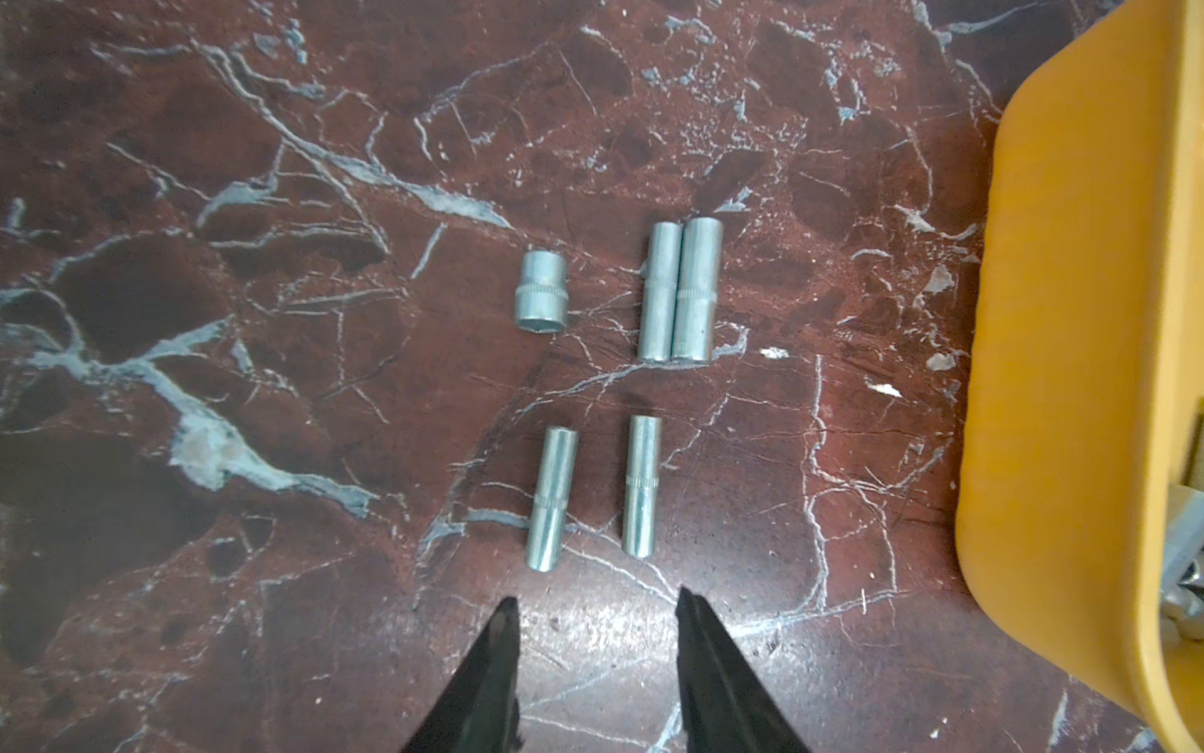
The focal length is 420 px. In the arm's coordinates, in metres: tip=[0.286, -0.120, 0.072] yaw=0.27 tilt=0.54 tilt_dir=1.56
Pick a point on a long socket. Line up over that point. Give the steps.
Long socket: at (549, 511)
Going straight down, the gripper lands at: (574, 531)
Gap right in the image ≈ -0.010 m
Gap up in the image ≈ 0.010 m
Image right, in the arm's axes = (cos(yaw), sin(yaw)) = (cos(0.27), sin(0.27)) = (0.964, 0.267)
Image up, in the arm's axes = (-sin(yaw), cos(yaw)) = (-0.267, 0.964)
Move = gap right × image right + gap up × image up = -0.010 × (0.964, 0.267) + 0.010 × (-0.267, 0.964) = (-0.012, 0.007) m
Goal = tip + move = (0.286, -0.120) + (-0.012, 0.007) = (0.274, -0.113) m
Distance to move = √((-0.012)² + 0.007²) = 0.014 m
Lined up before the move (within 0.02 m)? 0.014 < 0.02, so yes
